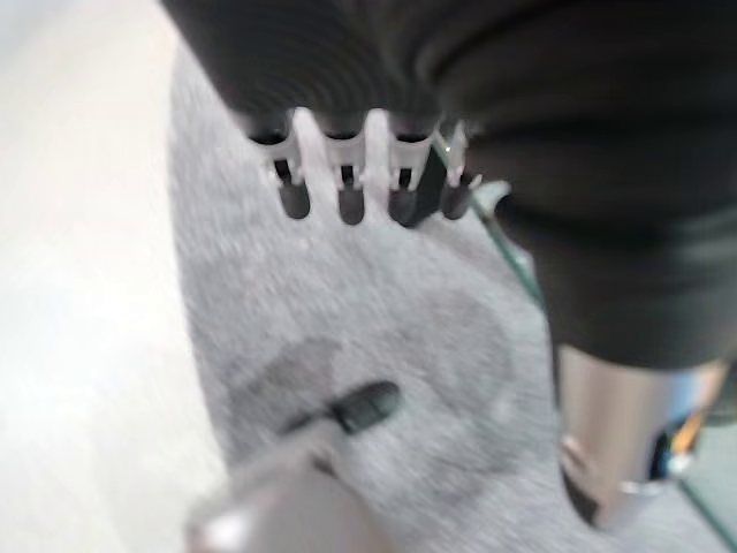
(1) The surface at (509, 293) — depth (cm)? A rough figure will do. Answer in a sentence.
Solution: The surface at (509, 293) appears at a camera distance of 66 cm.
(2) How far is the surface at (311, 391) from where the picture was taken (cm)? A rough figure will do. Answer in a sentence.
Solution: The z-distance from the camera to the surface at (311, 391) is 58 cm.
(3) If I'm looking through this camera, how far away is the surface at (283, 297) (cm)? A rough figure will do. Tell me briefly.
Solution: The surface at (283, 297) sits 61 cm from the camera.
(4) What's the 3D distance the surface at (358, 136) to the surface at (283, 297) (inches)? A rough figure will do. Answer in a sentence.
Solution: The direct distance between the surface at (358, 136) and the surface at (283, 297) works out to 21 in.
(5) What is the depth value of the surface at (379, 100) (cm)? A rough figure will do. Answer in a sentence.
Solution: In camera coordinates, the surface at (379, 100) has a depth of 7 cm.
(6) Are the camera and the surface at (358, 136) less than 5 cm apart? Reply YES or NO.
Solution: NO
